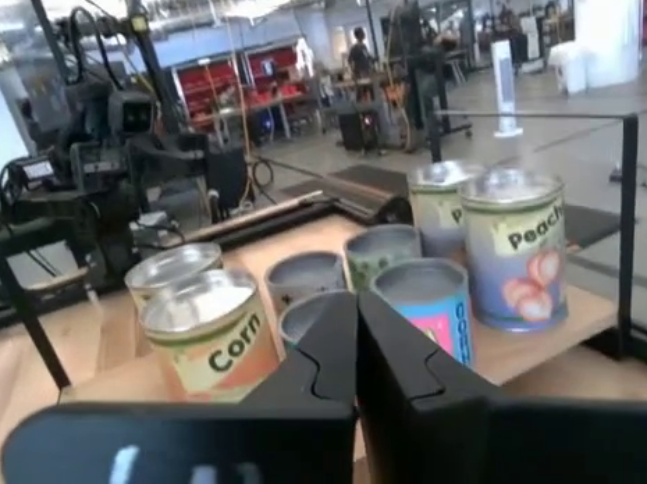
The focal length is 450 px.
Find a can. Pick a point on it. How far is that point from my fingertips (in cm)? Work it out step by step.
Where the fingertips would meet: at (348, 314), depth ≈ 10.9 cm
Can: at (512, 198), depth ≈ 29.1 cm
Ahead = object depth - fingertip depth = 29.1 - 10.9 = 18.2 cm
Right of the fingertips ≈ 12.4 cm
Down from the fingertips ≈ -4.4 cm
Straight-line distance = sqrt(ahead^2 + right^2 + down^2) = sqrt(18.2^2 + 12.4^2 + (-4.4)^2) = 22.5 cm
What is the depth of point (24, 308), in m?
0.363
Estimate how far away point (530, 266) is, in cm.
30.0
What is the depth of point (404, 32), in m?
4.884
